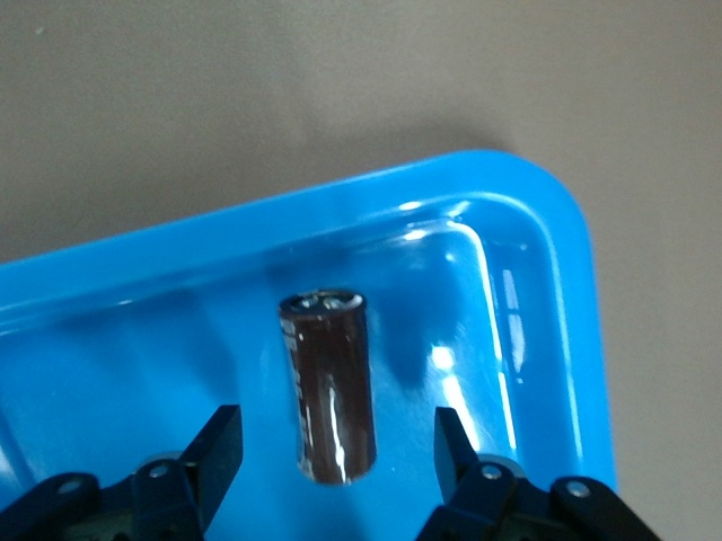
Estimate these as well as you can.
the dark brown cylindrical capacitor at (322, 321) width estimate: 24 mm
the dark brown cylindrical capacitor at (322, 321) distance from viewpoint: 133 mm
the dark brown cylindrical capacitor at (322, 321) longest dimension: 65 mm
